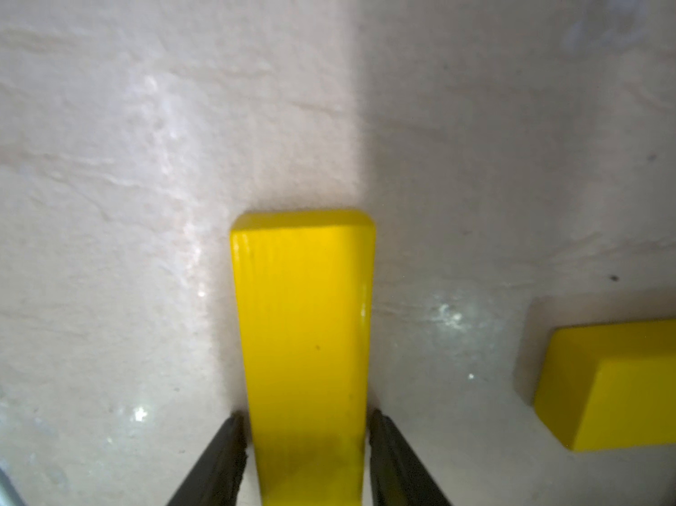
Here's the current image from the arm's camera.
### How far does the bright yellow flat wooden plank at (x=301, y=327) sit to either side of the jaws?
left 0.2 centimetres

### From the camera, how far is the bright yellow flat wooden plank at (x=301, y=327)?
7.2 centimetres

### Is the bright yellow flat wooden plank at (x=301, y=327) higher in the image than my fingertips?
yes

